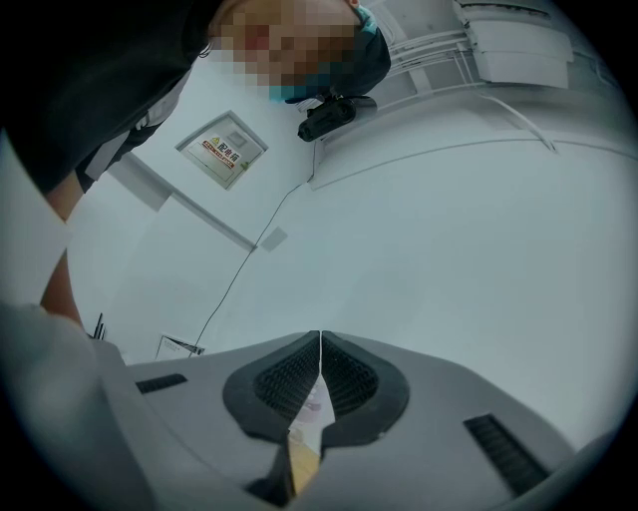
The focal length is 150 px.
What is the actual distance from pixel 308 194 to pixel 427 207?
0.95 meters

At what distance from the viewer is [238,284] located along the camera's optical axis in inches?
38.58

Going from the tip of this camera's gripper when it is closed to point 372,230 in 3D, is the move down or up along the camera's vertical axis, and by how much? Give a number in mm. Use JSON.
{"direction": "up", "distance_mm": 160}

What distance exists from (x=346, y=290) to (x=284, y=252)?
56.9 centimetres

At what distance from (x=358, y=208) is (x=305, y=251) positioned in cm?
37.8

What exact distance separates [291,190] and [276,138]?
519 millimetres

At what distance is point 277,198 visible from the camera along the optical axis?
3.791 feet

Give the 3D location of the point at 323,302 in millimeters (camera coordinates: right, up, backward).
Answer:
(10, -201, -605)

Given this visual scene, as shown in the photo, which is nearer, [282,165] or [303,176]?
[282,165]

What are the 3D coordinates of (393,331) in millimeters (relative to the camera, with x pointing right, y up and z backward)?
(214, -231, -394)

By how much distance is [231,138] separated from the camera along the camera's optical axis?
88.3 centimetres

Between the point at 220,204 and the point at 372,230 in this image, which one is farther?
the point at 220,204

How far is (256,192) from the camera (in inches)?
40.45

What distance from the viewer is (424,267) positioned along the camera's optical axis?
427mm

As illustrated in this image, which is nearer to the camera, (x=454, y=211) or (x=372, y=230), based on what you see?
(x=454, y=211)

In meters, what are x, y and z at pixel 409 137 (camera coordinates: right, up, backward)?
(0.627, 0.833, -0.822)

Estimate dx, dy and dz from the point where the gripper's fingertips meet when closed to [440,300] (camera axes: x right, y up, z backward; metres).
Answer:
(0.345, -0.080, -0.246)

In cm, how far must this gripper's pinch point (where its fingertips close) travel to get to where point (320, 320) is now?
50.9

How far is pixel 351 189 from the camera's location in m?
0.91

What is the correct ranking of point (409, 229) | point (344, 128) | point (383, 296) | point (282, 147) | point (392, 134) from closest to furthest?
point (383, 296) → point (409, 229) → point (392, 134) → point (282, 147) → point (344, 128)

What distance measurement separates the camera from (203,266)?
80.8 centimetres

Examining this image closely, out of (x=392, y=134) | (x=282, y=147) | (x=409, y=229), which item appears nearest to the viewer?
(x=409, y=229)

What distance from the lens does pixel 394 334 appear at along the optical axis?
388 millimetres

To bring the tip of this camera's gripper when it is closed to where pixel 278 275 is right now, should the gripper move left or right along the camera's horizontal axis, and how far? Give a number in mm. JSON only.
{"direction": "left", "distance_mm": 255}

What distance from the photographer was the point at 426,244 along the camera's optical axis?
1.500 ft

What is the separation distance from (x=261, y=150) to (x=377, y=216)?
110.8 centimetres

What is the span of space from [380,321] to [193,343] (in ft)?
3.63
